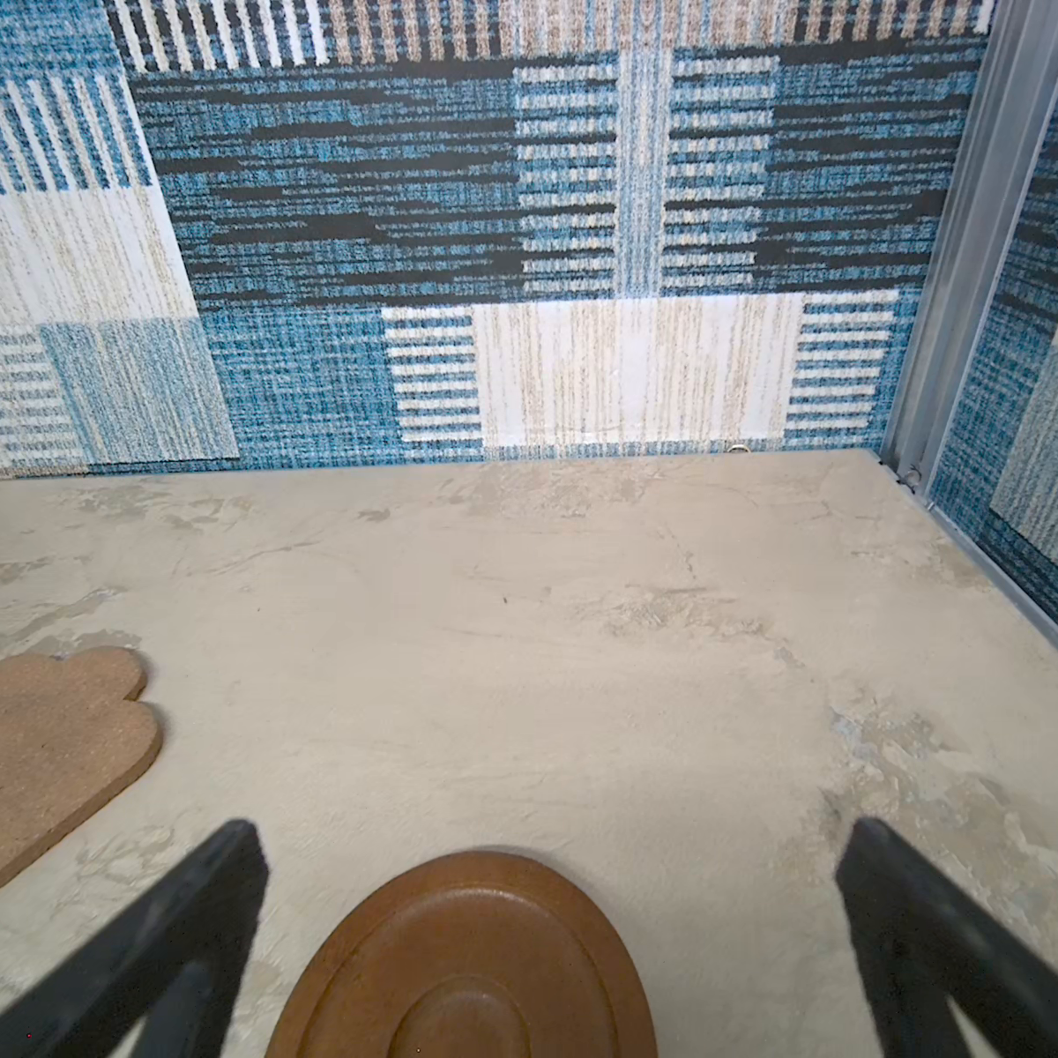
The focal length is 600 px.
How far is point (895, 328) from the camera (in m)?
0.463
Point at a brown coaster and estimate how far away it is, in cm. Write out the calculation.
Pixel: (483, 964)
Endpoints: (316, 954), (628, 954)
Size in the image = 628 − 316 = 312 px
True size ≈ 9.7 cm
Depth = focal length × true size / size in the image = 600 × 9.7 / 312 = 18.7 cm
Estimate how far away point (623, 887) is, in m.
0.207
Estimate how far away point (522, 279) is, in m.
0.449
